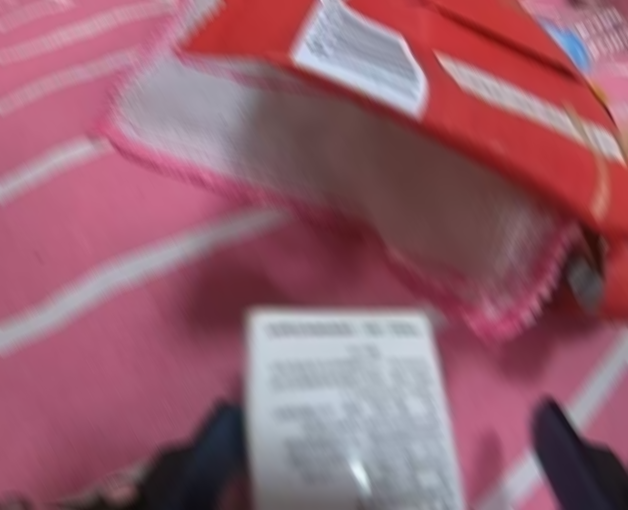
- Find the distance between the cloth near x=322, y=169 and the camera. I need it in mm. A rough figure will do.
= 164
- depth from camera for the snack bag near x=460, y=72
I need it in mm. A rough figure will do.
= 83
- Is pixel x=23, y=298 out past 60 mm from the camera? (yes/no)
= yes
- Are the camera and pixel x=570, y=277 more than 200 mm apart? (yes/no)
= no
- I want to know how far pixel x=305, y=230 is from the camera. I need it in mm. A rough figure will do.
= 162
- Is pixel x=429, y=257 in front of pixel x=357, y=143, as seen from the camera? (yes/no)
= yes
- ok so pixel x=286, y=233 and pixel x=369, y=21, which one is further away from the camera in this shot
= pixel x=286, y=233
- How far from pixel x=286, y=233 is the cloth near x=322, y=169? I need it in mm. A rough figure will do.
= 29
